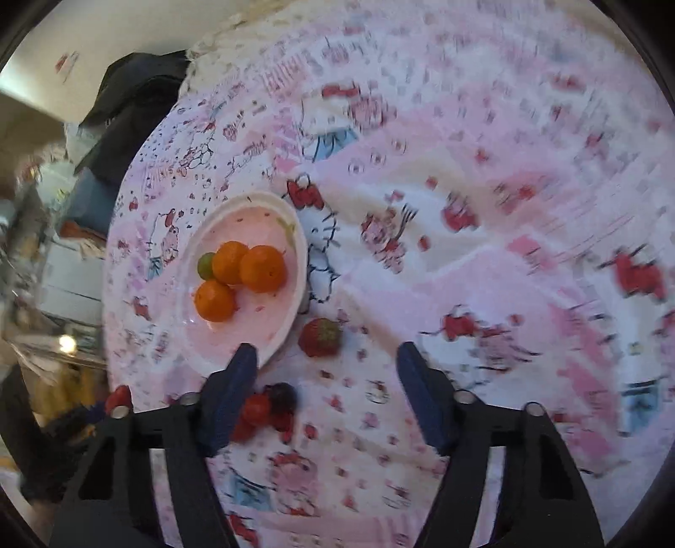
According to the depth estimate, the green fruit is 27.2 centimetres from the camera.
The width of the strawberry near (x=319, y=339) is 3.2 centimetres.
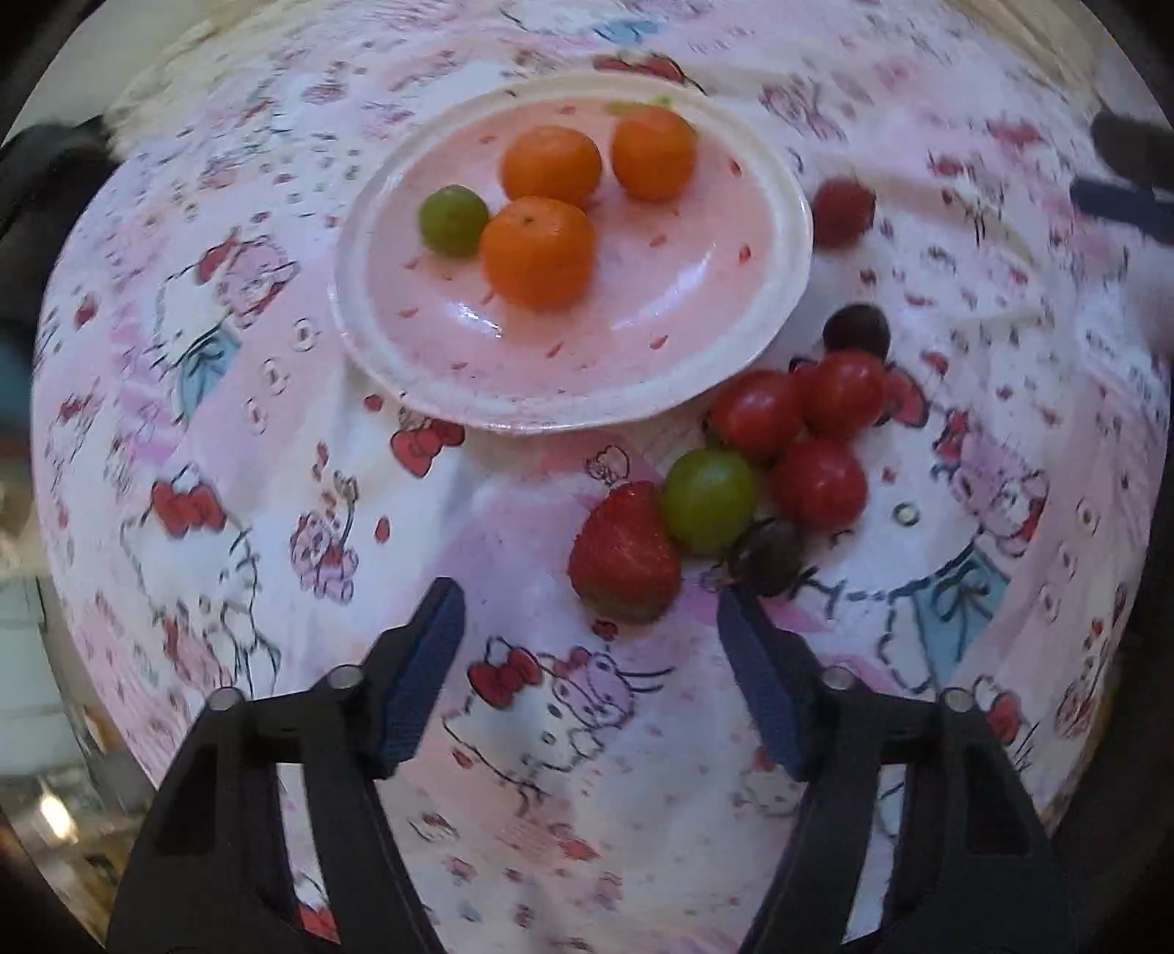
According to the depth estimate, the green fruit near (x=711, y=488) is 13.1 centimetres from the camera.
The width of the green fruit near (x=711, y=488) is 3.0 centimetres.
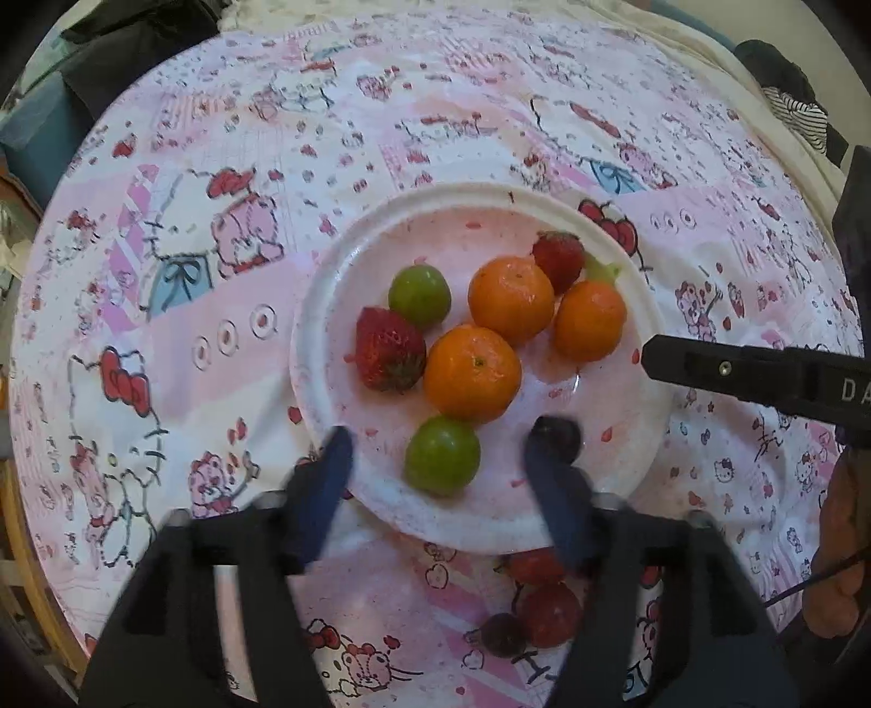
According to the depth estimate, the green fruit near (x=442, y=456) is 12.8 centimetres from the camera.
